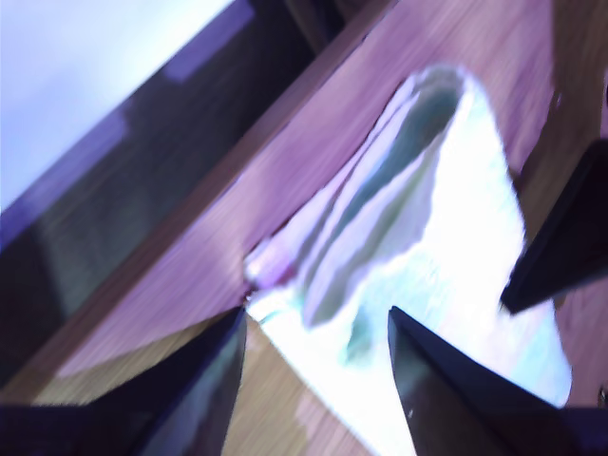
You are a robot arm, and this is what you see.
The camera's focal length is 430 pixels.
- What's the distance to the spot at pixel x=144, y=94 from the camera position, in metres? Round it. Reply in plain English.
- By my estimate, the spot at pixel x=144, y=94 is 0.11 meters from the camera.
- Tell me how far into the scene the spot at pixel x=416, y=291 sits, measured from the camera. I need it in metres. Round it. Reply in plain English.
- The spot at pixel x=416, y=291 is at a depth of 0.18 meters.
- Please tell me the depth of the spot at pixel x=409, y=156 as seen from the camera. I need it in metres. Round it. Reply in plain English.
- The estimated depth of the spot at pixel x=409, y=156 from the camera is 0.17 meters.
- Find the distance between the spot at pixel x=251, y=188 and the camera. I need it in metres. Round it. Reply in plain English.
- In camera coordinates, the spot at pixel x=251, y=188 has a depth of 0.13 meters.
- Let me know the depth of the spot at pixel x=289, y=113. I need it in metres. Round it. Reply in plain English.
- Looking through the camera, the spot at pixel x=289, y=113 is about 0.13 meters away.
